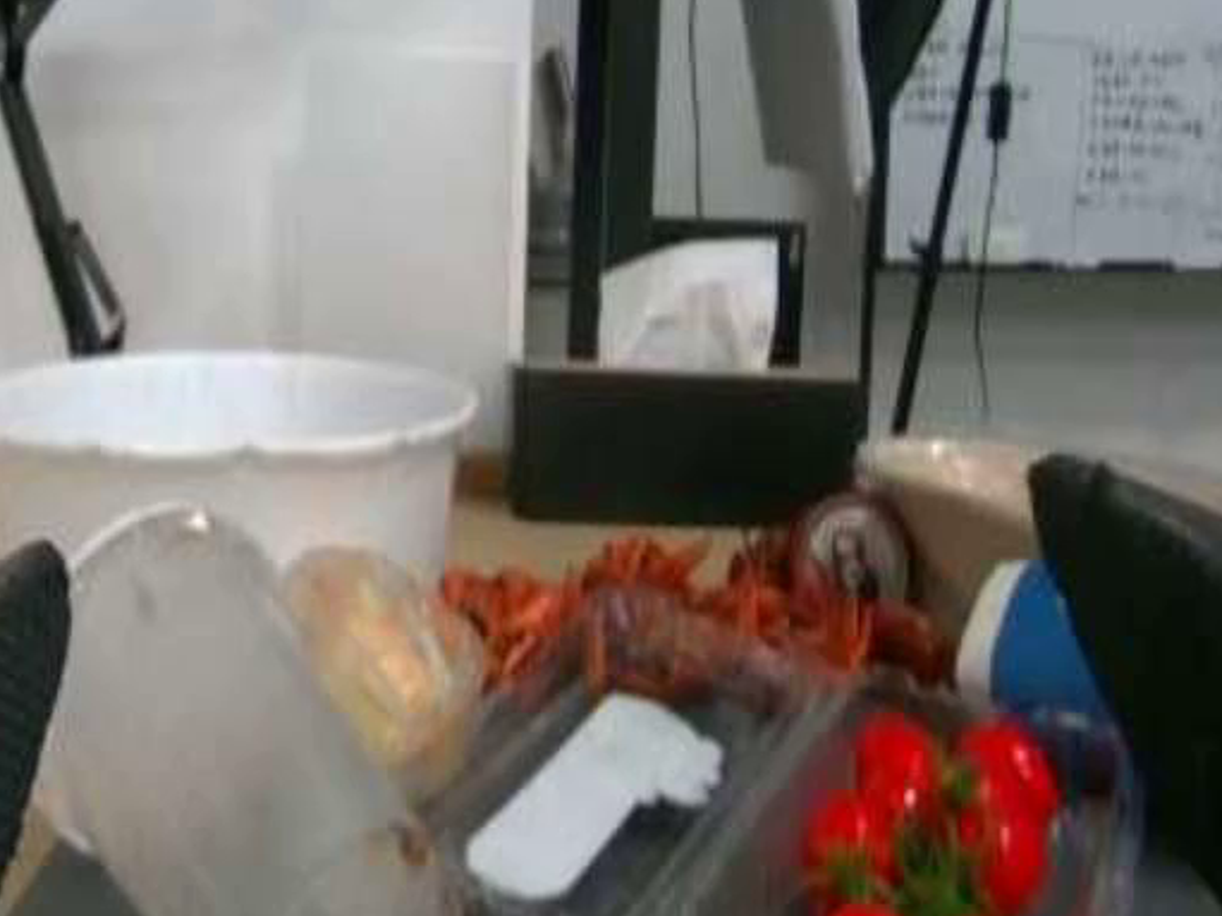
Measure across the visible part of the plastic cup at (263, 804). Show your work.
Physical span ≈ 6.7 cm
Edges: (121, 888), (362, 747)
Span in the image = √((362 − 121)² + (888 − 747)²) = 279 px
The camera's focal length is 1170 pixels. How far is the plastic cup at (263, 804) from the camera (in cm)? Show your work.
Distance from the camera = focal length × physical span / span in the image = 1170 × 6.7 / 279 = 28.1 cm
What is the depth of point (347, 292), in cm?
81.7
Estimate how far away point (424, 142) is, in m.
0.79
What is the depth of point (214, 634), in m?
0.31
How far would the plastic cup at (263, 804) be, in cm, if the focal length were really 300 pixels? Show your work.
Distance from the camera = focal length × physical span / span in the image = 300 × 6.7 / 279 = 7.2 cm
